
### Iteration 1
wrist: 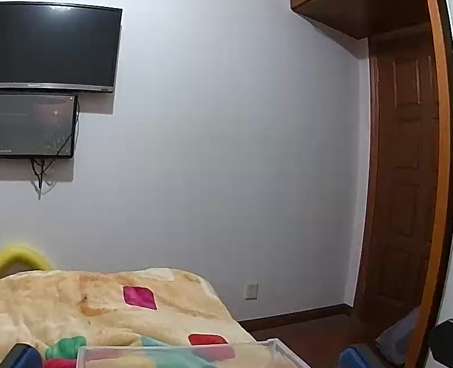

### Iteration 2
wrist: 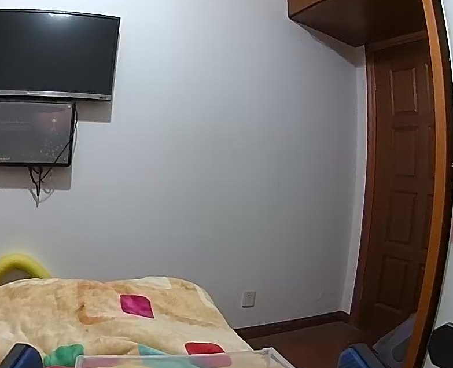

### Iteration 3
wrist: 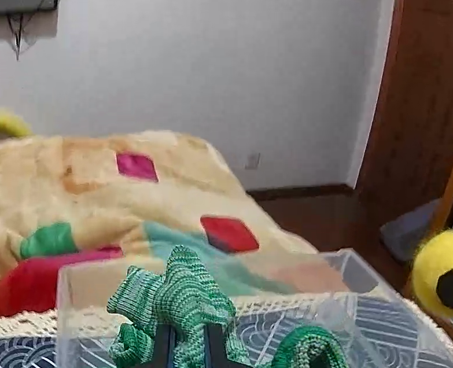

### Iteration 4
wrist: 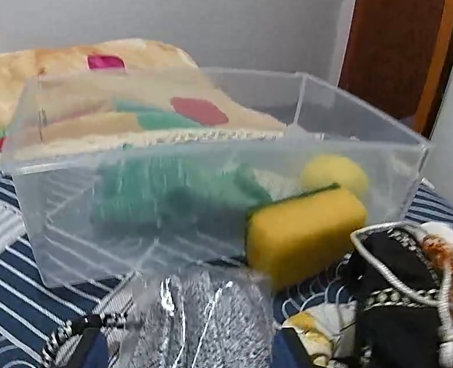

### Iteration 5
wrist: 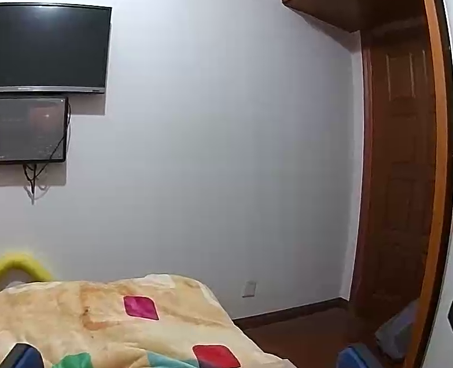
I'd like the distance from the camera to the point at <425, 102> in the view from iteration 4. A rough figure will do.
1.2 meters
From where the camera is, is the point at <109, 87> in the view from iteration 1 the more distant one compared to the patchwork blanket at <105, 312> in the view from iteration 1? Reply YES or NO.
YES
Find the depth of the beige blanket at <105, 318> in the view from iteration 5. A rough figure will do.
0.7 meters
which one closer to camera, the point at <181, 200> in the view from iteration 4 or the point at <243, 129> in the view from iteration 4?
the point at <181, 200> in the view from iteration 4
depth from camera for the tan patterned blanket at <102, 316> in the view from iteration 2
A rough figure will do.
0.7 meters
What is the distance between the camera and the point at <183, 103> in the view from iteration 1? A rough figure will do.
1.8 meters
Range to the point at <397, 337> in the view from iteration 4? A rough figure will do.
0.1 meters
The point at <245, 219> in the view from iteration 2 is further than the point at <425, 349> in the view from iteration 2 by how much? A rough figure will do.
0.8 meters
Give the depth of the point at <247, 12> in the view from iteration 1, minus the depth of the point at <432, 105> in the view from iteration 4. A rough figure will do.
0.8 meters
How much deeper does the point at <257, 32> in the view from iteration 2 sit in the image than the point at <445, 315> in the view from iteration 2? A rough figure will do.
0.8 meters
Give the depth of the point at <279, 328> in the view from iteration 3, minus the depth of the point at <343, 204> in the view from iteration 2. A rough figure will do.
-2.1 meters
